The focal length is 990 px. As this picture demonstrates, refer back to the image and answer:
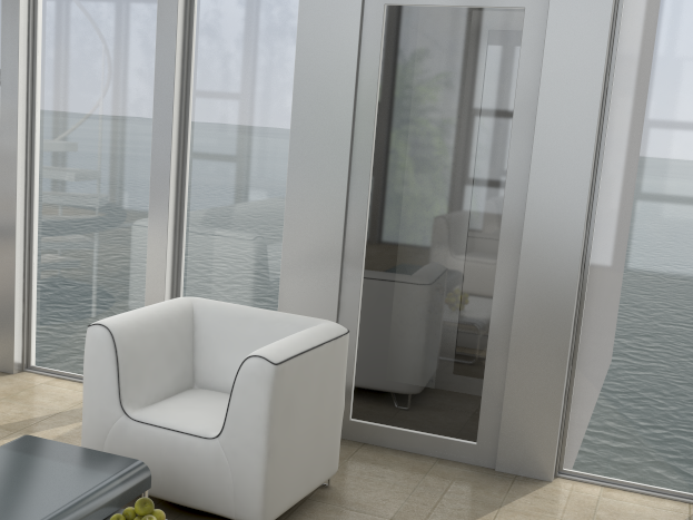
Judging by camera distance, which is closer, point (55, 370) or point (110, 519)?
point (110, 519)

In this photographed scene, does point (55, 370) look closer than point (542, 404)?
No

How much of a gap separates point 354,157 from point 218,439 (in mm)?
1596

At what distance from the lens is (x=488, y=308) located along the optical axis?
4.41 m

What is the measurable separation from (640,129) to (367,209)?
1.20 metres

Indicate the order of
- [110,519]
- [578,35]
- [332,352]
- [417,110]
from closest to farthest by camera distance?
[110,519]
[332,352]
[578,35]
[417,110]

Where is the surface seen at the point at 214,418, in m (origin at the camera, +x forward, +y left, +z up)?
(3.63, 0.49, -0.59)

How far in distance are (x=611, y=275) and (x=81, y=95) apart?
2.75 metres

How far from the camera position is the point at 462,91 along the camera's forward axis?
4334 millimetres

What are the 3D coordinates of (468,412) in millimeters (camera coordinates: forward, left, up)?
(4492, -550, -690)

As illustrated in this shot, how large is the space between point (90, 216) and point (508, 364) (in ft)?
7.50

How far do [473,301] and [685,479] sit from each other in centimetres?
117

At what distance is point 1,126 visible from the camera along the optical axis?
5083mm

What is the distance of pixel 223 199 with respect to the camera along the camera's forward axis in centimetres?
485

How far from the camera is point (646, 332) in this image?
169 inches

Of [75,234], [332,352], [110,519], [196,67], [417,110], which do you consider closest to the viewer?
[110,519]

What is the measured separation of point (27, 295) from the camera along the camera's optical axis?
17.3 feet

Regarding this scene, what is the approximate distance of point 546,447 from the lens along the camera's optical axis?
172 inches

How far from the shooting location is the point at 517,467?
4416mm

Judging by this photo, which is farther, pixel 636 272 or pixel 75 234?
pixel 75 234

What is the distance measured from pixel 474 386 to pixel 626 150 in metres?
1.20

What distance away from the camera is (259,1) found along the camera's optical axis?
4.67m

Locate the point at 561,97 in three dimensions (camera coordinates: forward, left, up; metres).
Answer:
(4.17, -0.88, 0.67)
